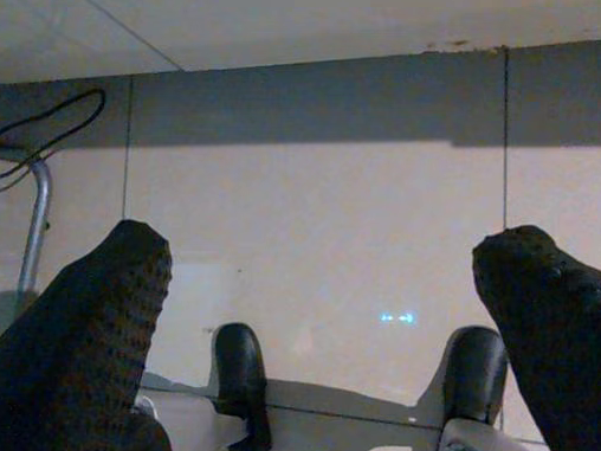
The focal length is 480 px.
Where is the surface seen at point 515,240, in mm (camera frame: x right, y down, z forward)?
(42, 3, 93)

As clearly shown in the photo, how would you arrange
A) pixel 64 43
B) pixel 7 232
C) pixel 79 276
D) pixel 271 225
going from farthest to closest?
pixel 7 232
pixel 271 225
pixel 64 43
pixel 79 276

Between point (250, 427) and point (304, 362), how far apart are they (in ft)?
0.376

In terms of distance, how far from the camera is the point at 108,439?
0.073 m

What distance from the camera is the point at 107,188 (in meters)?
0.783

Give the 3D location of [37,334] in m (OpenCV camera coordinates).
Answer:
(-0.037, 0.015, 0.066)

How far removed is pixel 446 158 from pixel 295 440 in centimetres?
44.7

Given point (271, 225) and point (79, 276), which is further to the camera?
point (271, 225)

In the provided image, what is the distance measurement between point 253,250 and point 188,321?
15.3cm

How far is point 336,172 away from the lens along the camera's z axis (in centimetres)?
67.7

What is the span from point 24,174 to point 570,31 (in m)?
0.852

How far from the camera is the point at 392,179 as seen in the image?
0.656m

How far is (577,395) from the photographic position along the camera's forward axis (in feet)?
0.235

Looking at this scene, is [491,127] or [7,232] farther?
[7,232]

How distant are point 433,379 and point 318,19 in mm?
468

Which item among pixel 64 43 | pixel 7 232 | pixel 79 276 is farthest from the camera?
pixel 7 232

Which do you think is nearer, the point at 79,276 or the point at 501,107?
the point at 79,276

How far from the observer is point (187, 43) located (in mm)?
563

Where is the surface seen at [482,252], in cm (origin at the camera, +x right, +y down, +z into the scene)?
(3.9, 0.6, 10.2)

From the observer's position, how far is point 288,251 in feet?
2.273

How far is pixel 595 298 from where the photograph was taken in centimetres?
7.1

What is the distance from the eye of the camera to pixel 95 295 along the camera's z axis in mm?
74
